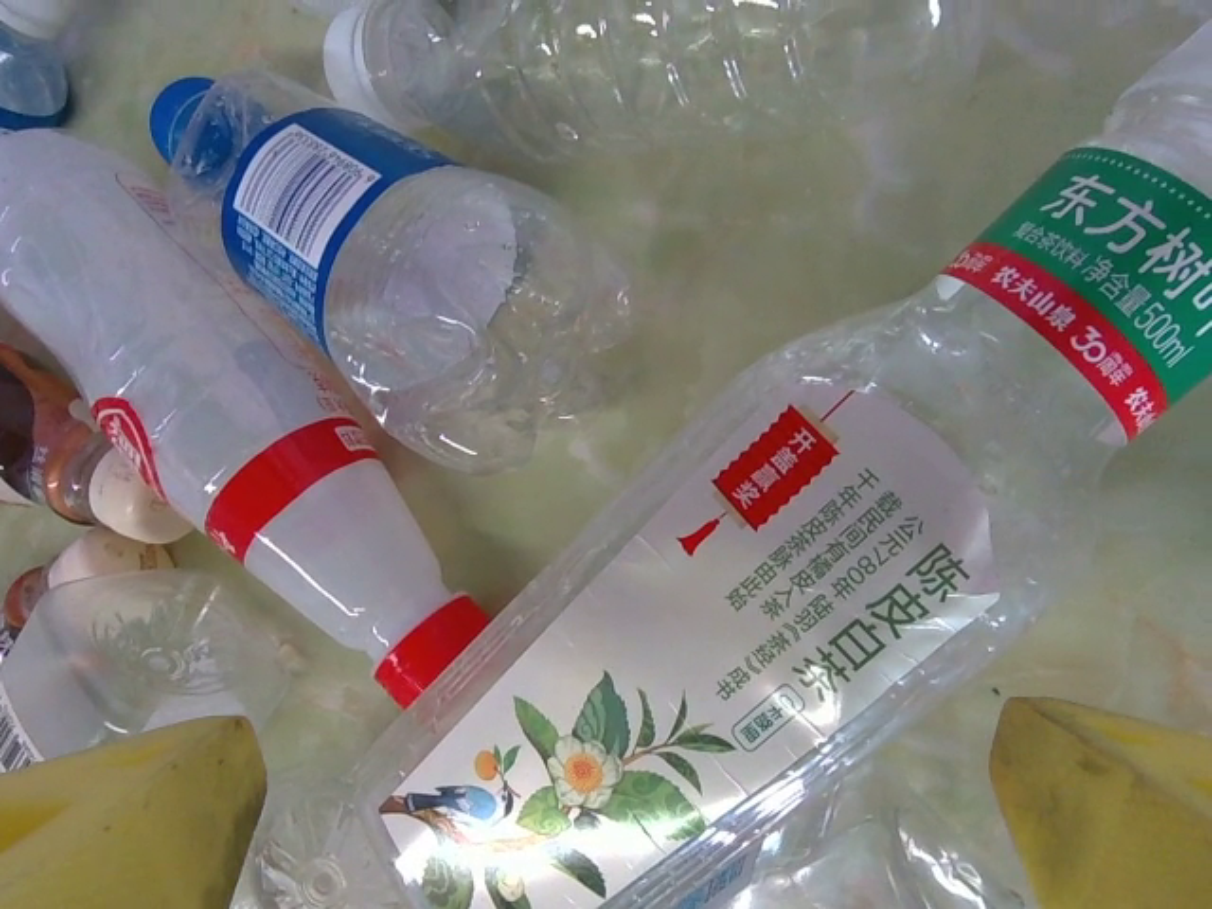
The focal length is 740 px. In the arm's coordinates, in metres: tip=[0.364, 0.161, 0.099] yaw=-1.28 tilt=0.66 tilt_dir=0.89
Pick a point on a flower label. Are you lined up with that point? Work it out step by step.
Flower label: at (733, 635)
Where the gripper would land if it went straight down: (691, 699)
Error right in the picture ≈ 0.007 m
Error up in the picture ≈ 0.010 m
Picture right, in the arm's axes = (cos(yaw), sin(yaw)) = (cos(-1.28), sin(-1.28)) = (0.287, -0.958)
Picture up, in the arm's axes = (-sin(yaw), cos(yaw)) = (0.958, 0.287)
Move = error right * picture right + error up * picture up = 0.007 * (0.287, -0.958) + 0.010 * (0.958, 0.287) = (0.012, -0.004) m
Target = tip + move = (0.364, 0.161) + (0.012, -0.004) = (0.376, 0.157) m
Distance to move = sqrt(0.012^2 + (-0.004)^2) = 0.013 m
Lined up (within 0.02 m)? 0.013 < 0.02, so yes
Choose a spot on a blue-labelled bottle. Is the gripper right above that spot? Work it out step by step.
Blue-labelled bottle: at (464, 307)
Where the gripper would land if it went straight down: (691, 699)
Error right in the picture ≈ -0.047 m
Error up in the picture ≈ 0.073 m
Picture right, in the arm's axes = (cos(yaw), sin(yaw)) = (cos(-1.28), sin(-1.28)) = (0.287, -0.958)
Picture up, in the arm's axes = (-sin(yaw), cos(yaw)) = (0.958, 0.287)
Move = error right * picture right + error up * picture up = -0.047 * (0.287, -0.958) + 0.073 * (0.958, 0.287) = (0.056, 0.066) m
Target = tip + move = (0.364, 0.161) + (0.056, 0.066) = (0.420, 0.227) m
Distance to move = sqrt(0.056^2 + 0.066^2) = 0.087 m
Lined up (within 0.02 m)? 0.087 >= 0.02, so no
